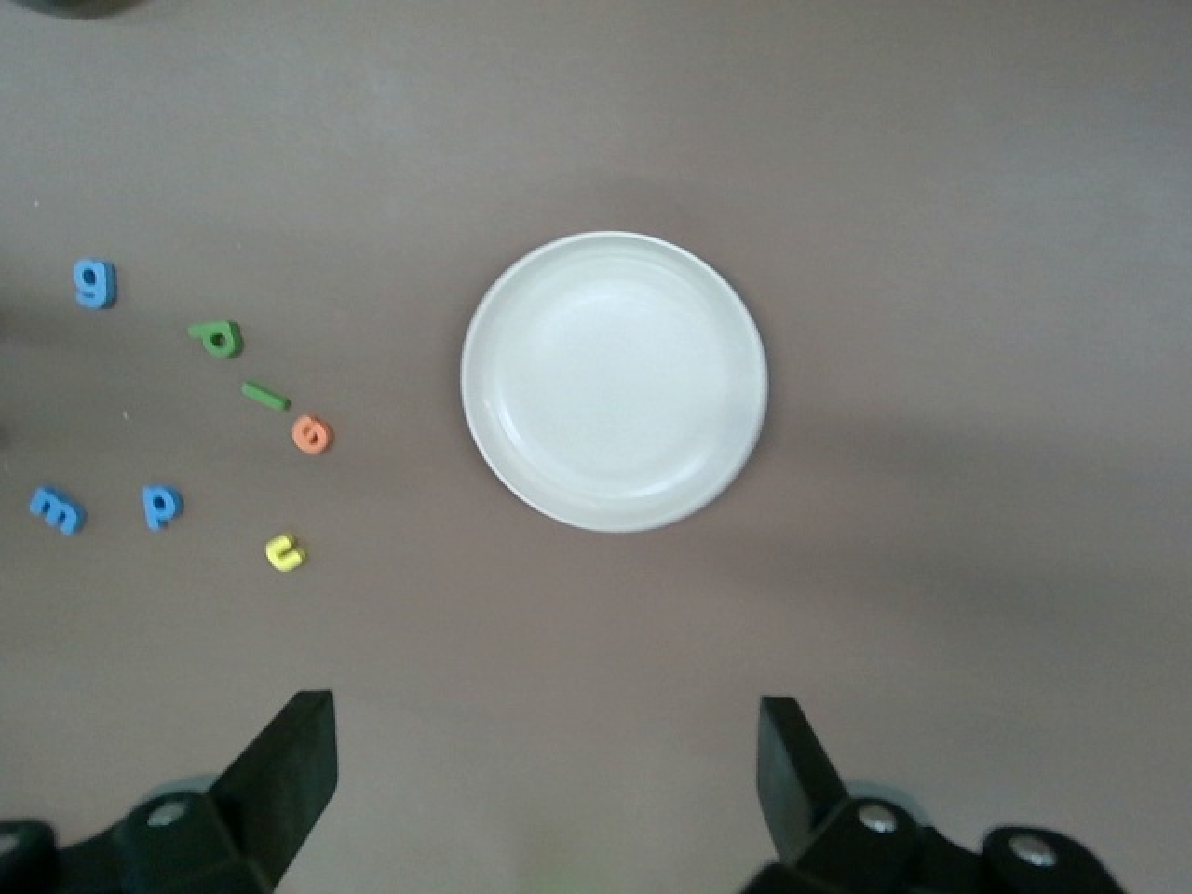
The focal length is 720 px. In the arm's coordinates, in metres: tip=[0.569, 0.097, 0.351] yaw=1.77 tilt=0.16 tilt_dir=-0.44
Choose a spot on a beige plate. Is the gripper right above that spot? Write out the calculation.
Beige plate: pixel (615, 384)
Going straight down, the gripper lands at: (628, 415)
Gap right in the image: about -0.009 m
Gap up in the image: about 0.021 m
Image right, in the arm's axes = (cos(yaw), sin(yaw)) = (cos(1.77), sin(1.77)) = (-0.198, 0.980)
Image up, in the arm's axes = (-sin(yaw), cos(yaw)) = (-0.980, -0.198)
Move = gap right * image right + gap up * image up = -0.009 * (-0.198, 0.980) + 0.021 * (-0.980, -0.198) = (-0.019, -0.013) m
New position = tip + move = (0.569, 0.097) + (-0.019, -0.013) = (0.550, 0.084) m
Distance to move = sqrt((-0.019)^2 + (-0.013)^2) = 0.023 m
Lined up (within 0.02 m)? 0.023 >= 0.02, so no
